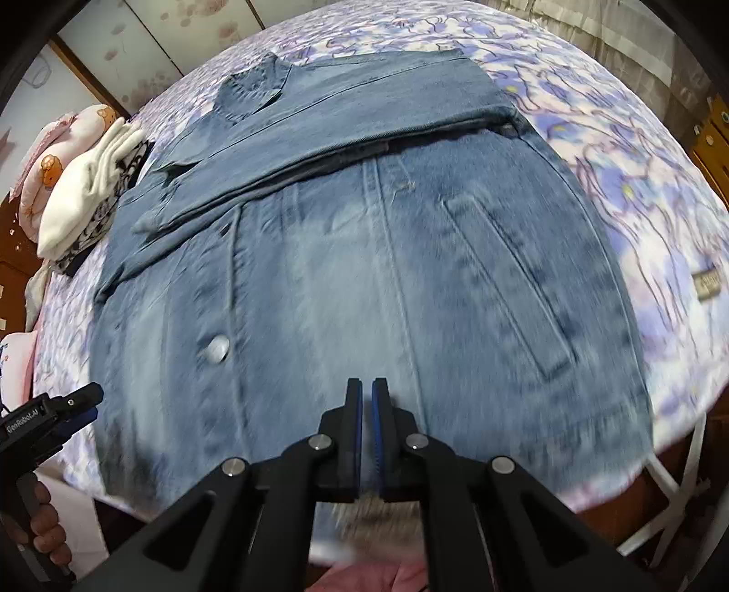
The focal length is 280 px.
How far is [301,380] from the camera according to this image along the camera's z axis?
15.7 cm

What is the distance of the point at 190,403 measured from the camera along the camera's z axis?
170 mm

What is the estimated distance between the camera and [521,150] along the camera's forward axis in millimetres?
175

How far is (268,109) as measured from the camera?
287mm

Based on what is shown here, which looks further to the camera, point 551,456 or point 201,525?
point 551,456

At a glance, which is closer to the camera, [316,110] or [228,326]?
[228,326]

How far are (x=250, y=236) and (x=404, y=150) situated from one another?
0.143 metres

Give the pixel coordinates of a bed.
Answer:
(638, 191)

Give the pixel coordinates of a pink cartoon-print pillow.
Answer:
[59, 155]

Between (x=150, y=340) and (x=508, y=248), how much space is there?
0.983 feet

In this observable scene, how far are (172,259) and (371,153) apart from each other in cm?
21.6

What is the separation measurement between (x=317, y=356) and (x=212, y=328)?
9.0 centimetres

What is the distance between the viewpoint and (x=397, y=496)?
6.6 cm

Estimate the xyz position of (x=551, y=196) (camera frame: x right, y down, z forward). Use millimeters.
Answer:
(135, -84, 157)

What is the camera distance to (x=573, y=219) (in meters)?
0.148

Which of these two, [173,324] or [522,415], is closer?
[522,415]

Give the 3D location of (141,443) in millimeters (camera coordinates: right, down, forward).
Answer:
(-205, 120, 173)

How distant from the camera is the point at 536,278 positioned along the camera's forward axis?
145 millimetres

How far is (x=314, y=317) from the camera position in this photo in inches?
6.60
